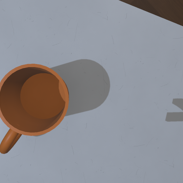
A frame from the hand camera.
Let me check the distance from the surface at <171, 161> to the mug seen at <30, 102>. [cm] Somewhere around 20.9 cm.
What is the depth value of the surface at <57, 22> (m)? It's about 0.273 m away.
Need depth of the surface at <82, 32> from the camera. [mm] That's 277 mm.
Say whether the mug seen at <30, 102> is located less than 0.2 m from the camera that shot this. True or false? False.
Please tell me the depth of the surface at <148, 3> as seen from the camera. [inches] Depth: 41.6 in.
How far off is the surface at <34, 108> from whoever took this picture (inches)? Approximately 10.6 in.
